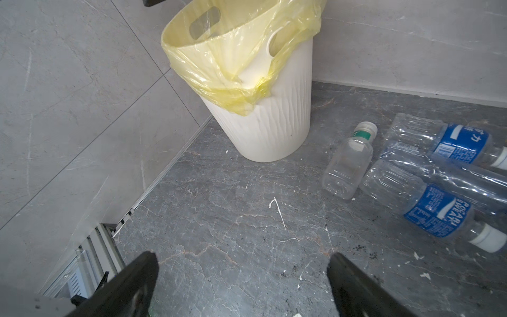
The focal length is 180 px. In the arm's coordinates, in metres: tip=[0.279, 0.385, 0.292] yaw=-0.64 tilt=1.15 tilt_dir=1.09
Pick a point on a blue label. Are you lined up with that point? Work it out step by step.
Blue label: at (439, 213)
Where the gripper would land, going straight down: (293, 289)
Error right in the image ≈ 0.219 m
Error up in the image ≈ 0.074 m
Image right, in the arm's axes = (cos(yaw), sin(yaw)) = (cos(-0.64), sin(-0.64)) = (0.802, -0.597)
Image up, in the arm's axes = (-sin(yaw), cos(yaw)) = (0.597, 0.802)
Move = error right × image right + error up × image up = 0.219 × (0.802, -0.597) + 0.074 × (0.597, 0.802) = (0.220, -0.071) m
New position = tip + move = (0.279, 0.385) + (0.220, -0.071) = (0.499, 0.314) m
Distance to move = √(0.220² + (-0.071)²) = 0.231 m
Lined up (within 0.02 m)? 0.231 ≥ 0.02, so no
